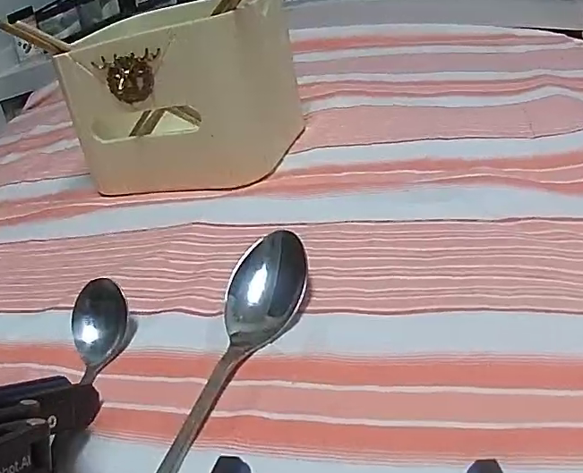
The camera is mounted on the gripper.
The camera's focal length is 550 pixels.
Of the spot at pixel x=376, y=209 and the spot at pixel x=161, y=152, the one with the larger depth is the spot at pixel x=161, y=152.
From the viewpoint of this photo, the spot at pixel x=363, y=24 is 29.0 inches away.
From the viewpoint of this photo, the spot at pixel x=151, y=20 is 18.6 inches away.
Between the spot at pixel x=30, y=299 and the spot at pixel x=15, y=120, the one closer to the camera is the spot at pixel x=30, y=299.
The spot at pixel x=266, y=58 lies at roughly 15.2 inches from the camera.
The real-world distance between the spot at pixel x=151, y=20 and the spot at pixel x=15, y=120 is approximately 17.8 inches.
